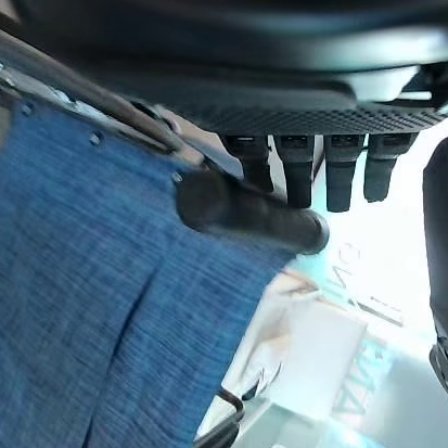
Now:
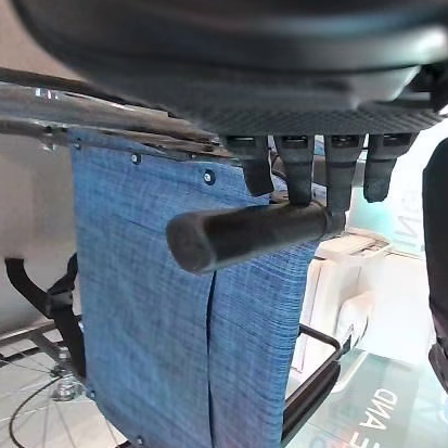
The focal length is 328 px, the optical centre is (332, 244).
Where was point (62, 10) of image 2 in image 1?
on the gripper
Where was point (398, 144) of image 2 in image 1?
on the gripper
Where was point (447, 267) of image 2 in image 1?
on the gripper
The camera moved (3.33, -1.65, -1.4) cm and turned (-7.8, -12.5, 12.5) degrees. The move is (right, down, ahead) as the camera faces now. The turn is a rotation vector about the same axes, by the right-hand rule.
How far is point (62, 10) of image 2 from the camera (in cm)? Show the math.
Match in image 1: it moves with the camera, so can't triangulate
Estimated depth ~ 4.1 cm
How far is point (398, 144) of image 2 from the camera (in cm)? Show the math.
Match in image 1: it moves with the camera, so can't triangulate
Estimated depth ~ 10.6 cm
